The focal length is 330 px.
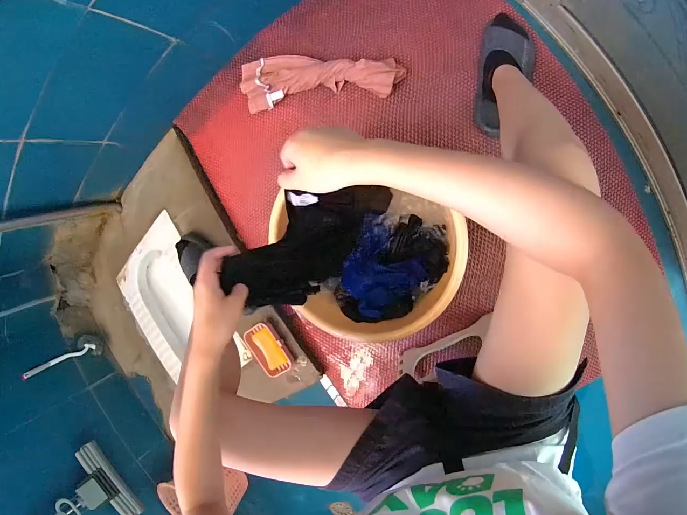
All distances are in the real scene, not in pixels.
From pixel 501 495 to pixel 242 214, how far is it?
0.784 m

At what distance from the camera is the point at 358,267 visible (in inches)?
25.33

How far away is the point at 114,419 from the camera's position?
88.7cm

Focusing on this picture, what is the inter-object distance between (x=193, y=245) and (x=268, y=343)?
0.301 metres

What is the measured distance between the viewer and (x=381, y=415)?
1.451 ft

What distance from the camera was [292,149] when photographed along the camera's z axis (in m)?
0.302

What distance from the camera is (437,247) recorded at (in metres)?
0.606

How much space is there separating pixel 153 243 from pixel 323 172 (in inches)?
32.51

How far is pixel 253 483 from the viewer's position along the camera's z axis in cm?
94.8

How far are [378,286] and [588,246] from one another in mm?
470

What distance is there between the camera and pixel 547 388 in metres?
0.308

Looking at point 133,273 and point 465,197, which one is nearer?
point 465,197

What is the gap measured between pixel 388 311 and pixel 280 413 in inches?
11.48

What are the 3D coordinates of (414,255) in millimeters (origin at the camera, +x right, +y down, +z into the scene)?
(134, -3, 616)

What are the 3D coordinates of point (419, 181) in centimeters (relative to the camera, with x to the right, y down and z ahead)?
(6.0, -6.1, 25.4)

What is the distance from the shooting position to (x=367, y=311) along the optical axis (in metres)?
0.642

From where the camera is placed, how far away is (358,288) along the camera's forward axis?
0.648 meters

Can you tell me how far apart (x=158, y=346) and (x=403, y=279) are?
807 millimetres

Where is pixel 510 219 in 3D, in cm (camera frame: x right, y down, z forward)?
(12.1, -2.9, 21.8)
